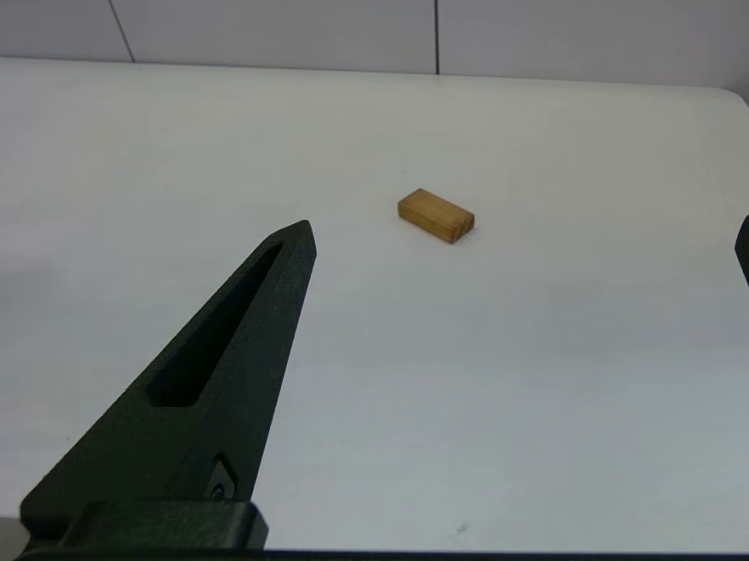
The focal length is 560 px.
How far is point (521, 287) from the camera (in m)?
0.404
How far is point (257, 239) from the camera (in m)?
0.435
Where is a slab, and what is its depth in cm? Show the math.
Location: (436, 215)
Opposite edges: (402, 199), (468, 232)
Size in the image = sqrt((468 - 402)^2 + (232 - 199)^2) = 74 px
Real size: about 6.0 cm
Distance from the camera = focal length * real size / size in the image = 560 * 6.0 / 74 = 45.4 cm
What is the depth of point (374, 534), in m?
0.269
